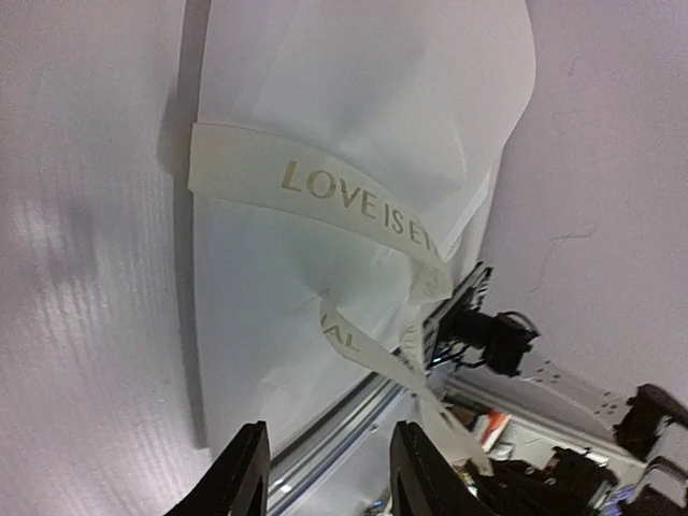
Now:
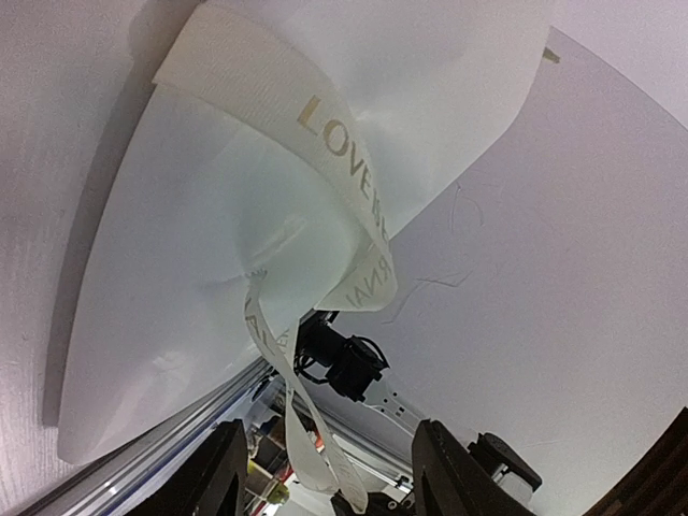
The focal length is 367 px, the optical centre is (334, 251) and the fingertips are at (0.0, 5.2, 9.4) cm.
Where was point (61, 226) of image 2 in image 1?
[169, 299]
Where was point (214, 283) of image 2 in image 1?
[293, 308]
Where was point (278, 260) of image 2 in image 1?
[335, 277]
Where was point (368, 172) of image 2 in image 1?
[370, 195]
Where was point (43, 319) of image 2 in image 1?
[177, 365]
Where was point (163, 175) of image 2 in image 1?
[223, 246]
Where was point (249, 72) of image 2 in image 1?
[237, 165]
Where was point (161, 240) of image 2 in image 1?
[241, 289]
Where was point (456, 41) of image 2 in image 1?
[409, 47]
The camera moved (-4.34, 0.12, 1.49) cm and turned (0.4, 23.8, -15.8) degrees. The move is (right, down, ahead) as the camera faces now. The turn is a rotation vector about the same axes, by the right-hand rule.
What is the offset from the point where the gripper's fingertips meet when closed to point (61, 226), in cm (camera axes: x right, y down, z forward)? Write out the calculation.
Match in image 1: (169, 299)
Lens distortion: too large to triangulate
Depth by eye ≈ 8.7 cm
Right of the camera ≈ -8.0 cm
Down from the camera ≈ -0.7 cm
From the fingertips = (right, down, depth) − fingertips = (-8.0, -0.7, 8.7) − (0.0, 5.2, 9.4) = (-8.0, -5.9, -0.7) cm
Between the fingers? no
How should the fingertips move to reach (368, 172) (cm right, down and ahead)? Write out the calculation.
Match in image 1: (370, 195)
Lens distortion: small
With the camera's turn undone = (370, 195) rotated by (-0.4, -23.8, 15.8) degrees = (230, 186)
Shift in x = 230 − 368 = -138 px
Pixels from centre = 230 − 334 = -104 px
Depth = (focal length × move right − pixels from centre × move ahead) ÷ shift = (367 × (-4.34) − (-104) × 1.49) ÷ (-138) = (-1592.78 − (-154.96)) ÷ (-138) = -1437.82 ÷ (-138) = 10.4 cm
Right of the camera = (x − centre x) × depth ÷ focal length = (368 − 334) × 10.4 ÷ 367 = 1.0 cm
Down from the camera = (y − centre y) × depth ÷ focal length = (172 − 251) × 10.4 ÷ 367 = -2.2 cm
From the fingertips = (right, down, depth) − fingertips = (1.0, -2.2, 10.4) − (0.0, 5.2, 9.4) = (1.0, -7.4, 1.0) cm
Between the fingers? no
